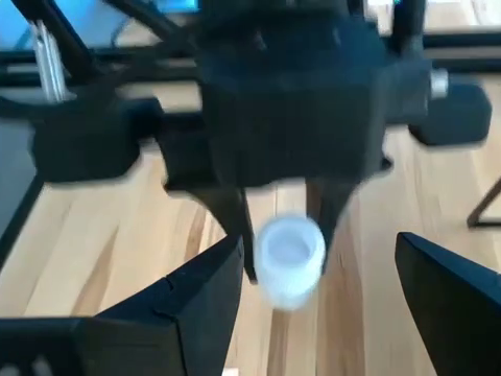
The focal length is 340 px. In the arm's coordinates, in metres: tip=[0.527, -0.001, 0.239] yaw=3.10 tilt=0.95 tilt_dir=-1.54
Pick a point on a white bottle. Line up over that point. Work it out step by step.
White bottle: at (289, 256)
Spot straight below the gripper: (330, 354)
Gap right in the image ≈ -0.016 m
Gap up in the image ≈ 0.013 m
Image right, in the arm's axes = (cos(yaw), sin(yaw)) = (cos(3.10), sin(3.10)) = (-0.999, 0.042)
Image up, in the arm's axes = (-sin(yaw), cos(yaw)) = (-0.042, -0.999)
Move = gap right · image right + gap up · image up = -0.016 · (-0.999, 0.042) + 0.013 · (-0.042, -0.999) = (0.015, -0.014) m
Target = tip + move = (0.527, -0.001) + (0.015, -0.014) = (0.542, -0.015) m
Distance to move = √(0.015² + (-0.014)²) = 0.021 m
Lined up before moving (within 0.02 m)? 0.021 ≥ 0.02, so no
